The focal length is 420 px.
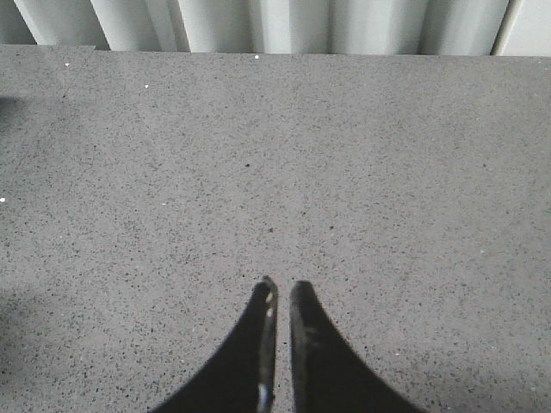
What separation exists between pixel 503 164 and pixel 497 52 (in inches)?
8.22

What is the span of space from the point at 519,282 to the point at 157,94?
47.0cm

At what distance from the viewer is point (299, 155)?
48.0 cm

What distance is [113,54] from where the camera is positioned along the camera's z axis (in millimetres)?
630

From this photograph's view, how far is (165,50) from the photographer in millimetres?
647

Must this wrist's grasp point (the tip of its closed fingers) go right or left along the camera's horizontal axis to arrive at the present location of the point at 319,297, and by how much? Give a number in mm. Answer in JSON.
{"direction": "right", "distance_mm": 36}

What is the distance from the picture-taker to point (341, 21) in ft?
1.897

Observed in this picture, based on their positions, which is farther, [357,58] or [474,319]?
[357,58]

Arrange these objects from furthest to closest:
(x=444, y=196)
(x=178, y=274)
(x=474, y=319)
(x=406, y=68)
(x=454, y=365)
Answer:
(x=406, y=68) → (x=444, y=196) → (x=178, y=274) → (x=474, y=319) → (x=454, y=365)

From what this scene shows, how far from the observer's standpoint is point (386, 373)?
0.329 metres

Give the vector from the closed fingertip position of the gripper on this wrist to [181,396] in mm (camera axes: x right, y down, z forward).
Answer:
(-16, -1, -52)

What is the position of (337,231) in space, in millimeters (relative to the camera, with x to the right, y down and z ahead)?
(58, 33, 413)

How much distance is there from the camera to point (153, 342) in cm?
35.6

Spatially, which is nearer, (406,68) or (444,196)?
(444,196)

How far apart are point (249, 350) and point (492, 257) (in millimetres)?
366

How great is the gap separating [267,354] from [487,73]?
57.3cm

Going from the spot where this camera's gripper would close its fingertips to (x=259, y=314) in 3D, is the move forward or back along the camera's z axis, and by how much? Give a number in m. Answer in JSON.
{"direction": "back", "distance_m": 0.025}

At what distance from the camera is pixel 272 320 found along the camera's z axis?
0.092m

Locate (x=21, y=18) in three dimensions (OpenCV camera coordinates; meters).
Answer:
(-0.392, -0.273, 0.647)

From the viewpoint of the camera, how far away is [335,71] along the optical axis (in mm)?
574

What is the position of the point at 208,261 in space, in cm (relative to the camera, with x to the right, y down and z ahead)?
(-6.6, 6.1, 40.0)

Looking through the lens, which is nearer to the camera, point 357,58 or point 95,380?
point 95,380

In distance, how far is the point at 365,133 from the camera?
495 mm

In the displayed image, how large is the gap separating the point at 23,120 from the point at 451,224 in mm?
529

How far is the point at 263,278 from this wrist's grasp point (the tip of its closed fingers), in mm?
271

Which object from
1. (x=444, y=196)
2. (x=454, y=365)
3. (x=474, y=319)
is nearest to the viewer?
(x=454, y=365)

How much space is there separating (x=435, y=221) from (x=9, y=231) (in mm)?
429
